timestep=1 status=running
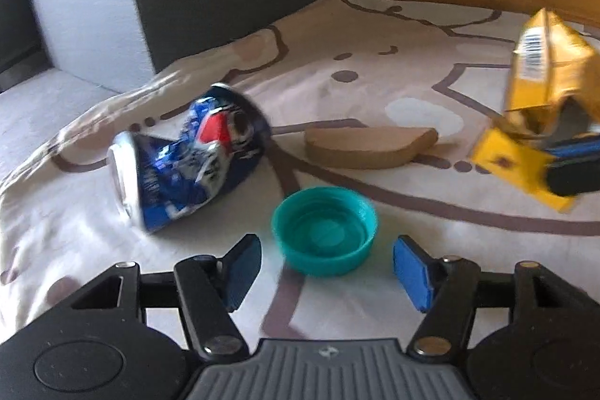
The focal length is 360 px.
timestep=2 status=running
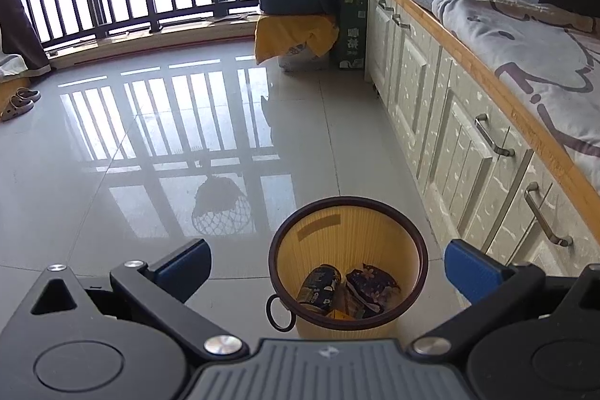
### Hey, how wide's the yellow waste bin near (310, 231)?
Looks like 24 cm.

